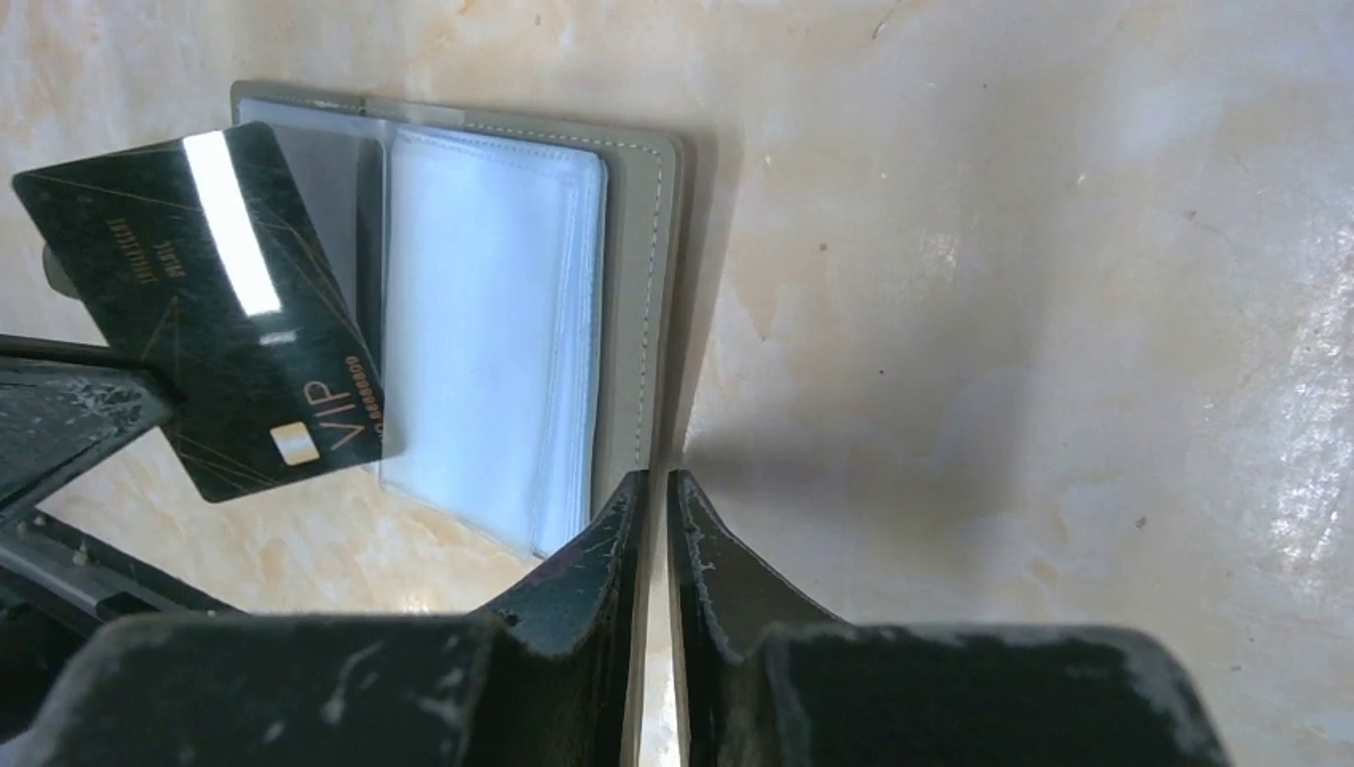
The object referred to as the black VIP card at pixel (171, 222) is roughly 3.4 inches long.
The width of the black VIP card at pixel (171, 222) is 2.0 inches.
